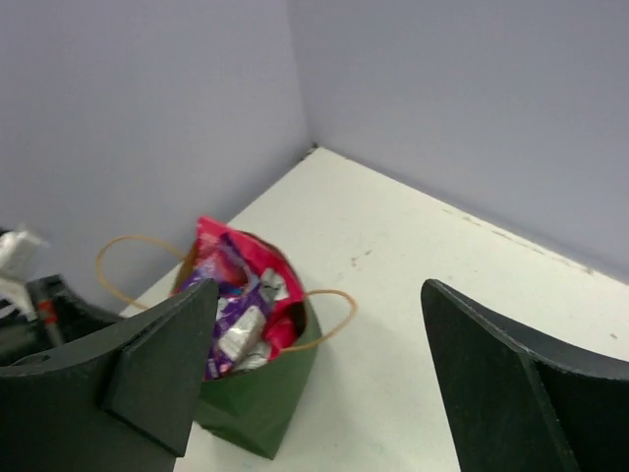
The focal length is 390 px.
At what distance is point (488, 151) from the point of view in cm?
68.8

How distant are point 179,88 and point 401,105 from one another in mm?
414

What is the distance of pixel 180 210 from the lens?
0.81 metres

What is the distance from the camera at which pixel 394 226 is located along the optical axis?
0.80 metres

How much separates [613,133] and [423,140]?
0.32 metres

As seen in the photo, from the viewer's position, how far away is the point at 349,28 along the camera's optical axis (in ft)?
2.32

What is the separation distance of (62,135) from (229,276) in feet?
1.23

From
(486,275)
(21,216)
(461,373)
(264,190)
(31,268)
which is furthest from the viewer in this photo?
(264,190)

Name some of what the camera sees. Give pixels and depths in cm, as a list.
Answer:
- bag (260, 409): 46.3 cm

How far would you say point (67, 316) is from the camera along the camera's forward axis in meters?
0.35

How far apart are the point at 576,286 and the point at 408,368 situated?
33.2cm

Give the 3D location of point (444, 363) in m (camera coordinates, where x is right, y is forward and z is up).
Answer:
(0.039, 0.123, -0.039)

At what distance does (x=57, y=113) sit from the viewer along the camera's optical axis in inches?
22.05

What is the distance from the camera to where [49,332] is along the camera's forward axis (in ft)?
1.05

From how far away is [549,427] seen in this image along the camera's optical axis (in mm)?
67

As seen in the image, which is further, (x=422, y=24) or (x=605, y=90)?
(x=422, y=24)

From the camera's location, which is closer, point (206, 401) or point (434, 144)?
point (206, 401)

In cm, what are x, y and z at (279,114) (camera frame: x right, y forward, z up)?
(-10.0, 90.6, 29.9)
